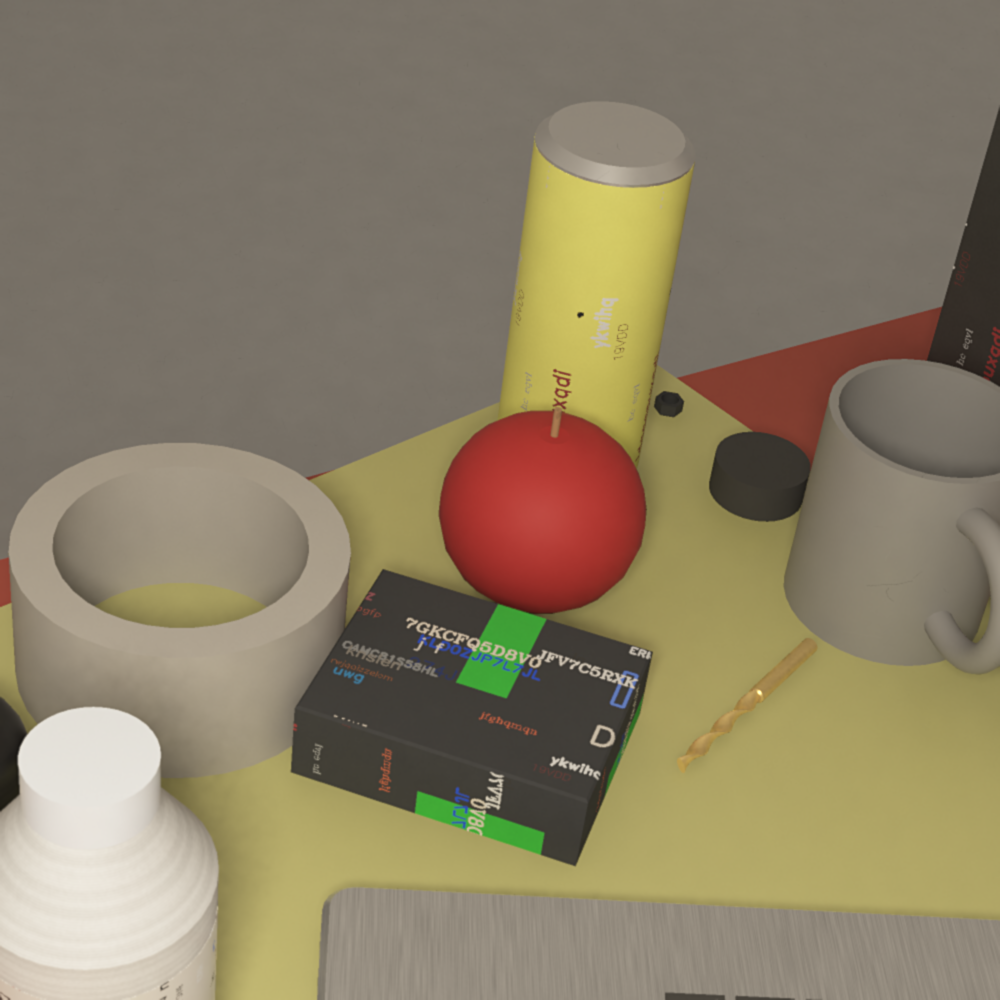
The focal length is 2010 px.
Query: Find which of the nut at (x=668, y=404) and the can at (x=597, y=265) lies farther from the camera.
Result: The nut lies farther out.
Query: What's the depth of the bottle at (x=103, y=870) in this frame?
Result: It's 43.2 cm away.
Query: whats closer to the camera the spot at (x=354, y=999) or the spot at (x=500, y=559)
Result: The spot at (x=354, y=999) is nearer.
